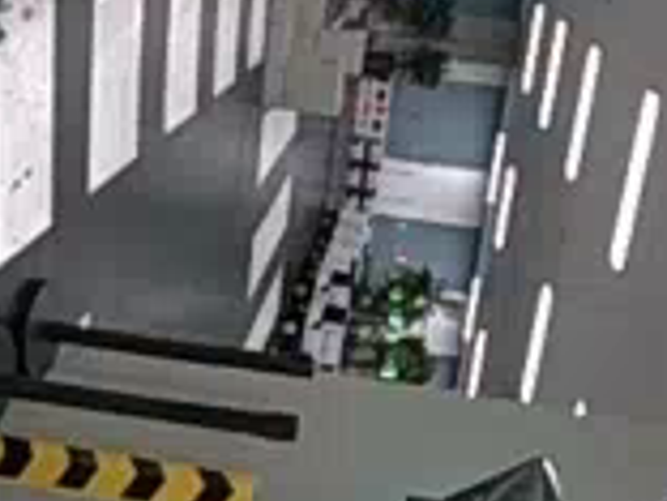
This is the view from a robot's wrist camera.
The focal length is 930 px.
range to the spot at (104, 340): 2.85 meters.
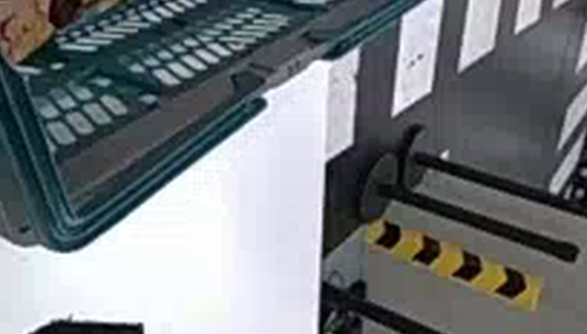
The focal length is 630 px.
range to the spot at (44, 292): 0.43 meters.
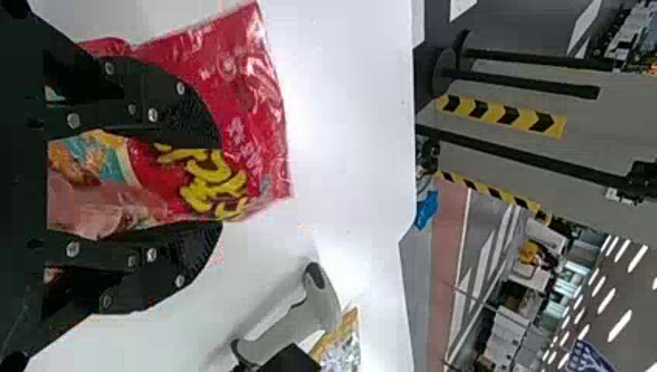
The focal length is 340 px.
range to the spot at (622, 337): 7.12 meters.
